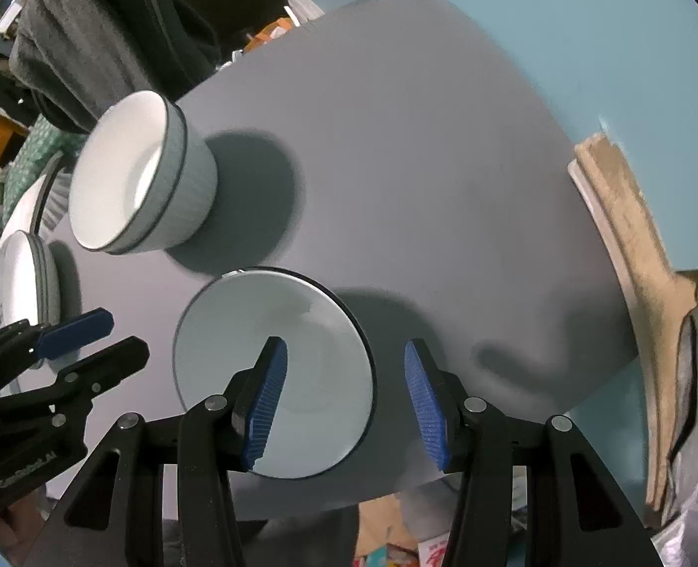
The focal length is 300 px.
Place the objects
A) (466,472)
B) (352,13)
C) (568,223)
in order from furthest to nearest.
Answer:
(352,13) → (568,223) → (466,472)

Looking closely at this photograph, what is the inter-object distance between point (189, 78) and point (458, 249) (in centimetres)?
37.8

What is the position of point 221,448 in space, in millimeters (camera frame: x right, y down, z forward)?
(-33, 43, 65)

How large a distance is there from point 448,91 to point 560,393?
0.234 m

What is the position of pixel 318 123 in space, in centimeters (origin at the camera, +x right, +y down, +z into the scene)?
(-2.2, -11.7, 20.0)

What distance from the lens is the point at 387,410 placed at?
187 millimetres

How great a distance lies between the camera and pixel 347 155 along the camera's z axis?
0.644 feet

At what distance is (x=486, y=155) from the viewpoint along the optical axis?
0.178 m

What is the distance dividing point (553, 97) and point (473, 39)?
0.276ft

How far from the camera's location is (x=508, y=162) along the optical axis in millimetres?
176

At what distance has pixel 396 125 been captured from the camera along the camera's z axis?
0.190 m

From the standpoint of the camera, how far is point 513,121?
0.175 metres

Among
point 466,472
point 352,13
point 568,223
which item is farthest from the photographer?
point 352,13

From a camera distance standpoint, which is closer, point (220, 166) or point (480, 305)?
point (480, 305)

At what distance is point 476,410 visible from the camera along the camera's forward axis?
0.241ft

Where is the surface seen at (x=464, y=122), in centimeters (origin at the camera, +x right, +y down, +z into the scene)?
(8.1, -11.2, 18.1)

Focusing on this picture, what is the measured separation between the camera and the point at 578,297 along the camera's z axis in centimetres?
16.5

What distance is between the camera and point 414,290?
18.7 centimetres

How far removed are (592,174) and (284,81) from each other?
9.19 inches

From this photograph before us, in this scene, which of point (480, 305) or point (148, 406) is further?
point (148, 406)

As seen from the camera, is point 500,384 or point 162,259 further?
point 162,259

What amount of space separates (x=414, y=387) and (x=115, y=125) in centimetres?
25.0

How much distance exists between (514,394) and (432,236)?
0.121 m
